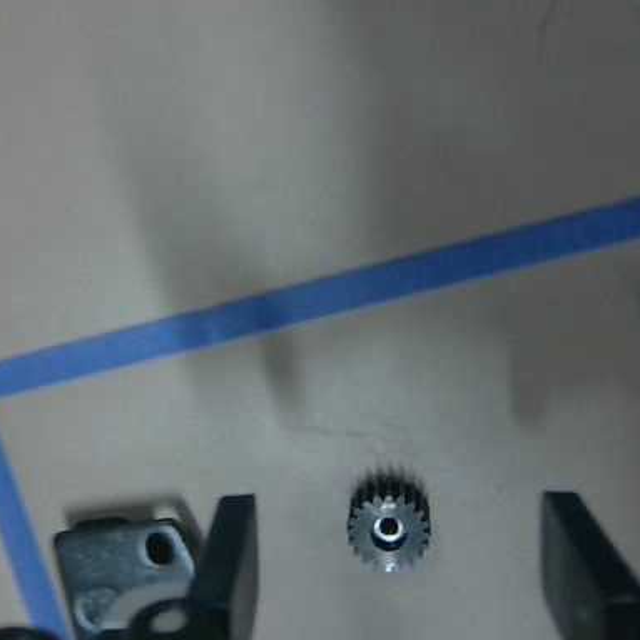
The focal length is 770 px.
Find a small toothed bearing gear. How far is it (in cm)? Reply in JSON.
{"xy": [390, 528], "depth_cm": 20.1}
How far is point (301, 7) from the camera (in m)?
0.187
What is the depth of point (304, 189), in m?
0.193
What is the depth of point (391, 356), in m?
0.198
